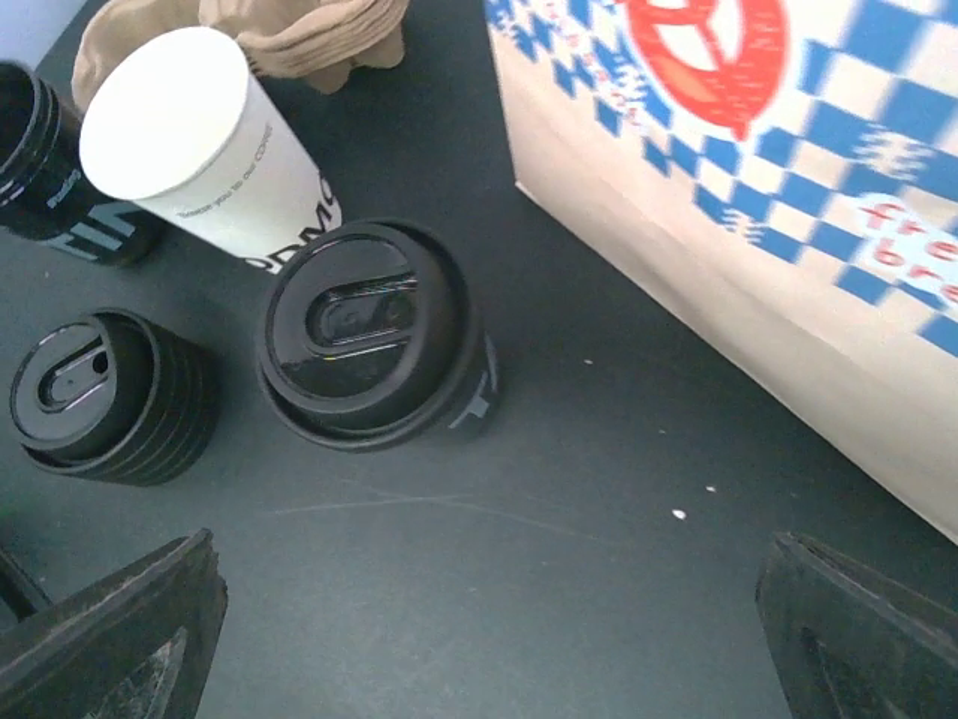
**Question:** Before the grasp: does the white paper cup fit within a 20 centimetres grip aperture? (Y/N)
**Answer:** Y

**Question:** How far off is the white paper cup from whoever took this picture? Spell it out.
**Answer:** twenty-four centimetres

